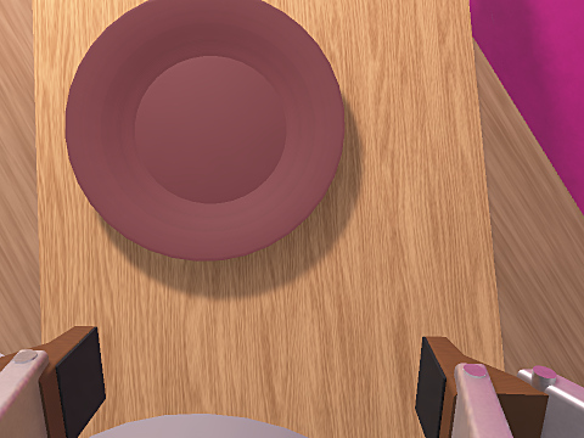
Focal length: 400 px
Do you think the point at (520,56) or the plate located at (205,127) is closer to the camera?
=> The plate located at (205,127)
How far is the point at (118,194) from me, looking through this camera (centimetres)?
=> 34.7 centimetres
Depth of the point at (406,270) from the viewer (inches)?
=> 14.3 inches
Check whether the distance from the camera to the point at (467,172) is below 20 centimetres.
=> Nope
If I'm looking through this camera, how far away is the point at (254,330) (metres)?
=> 0.357 metres
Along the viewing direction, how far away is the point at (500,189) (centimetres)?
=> 37.2 centimetres
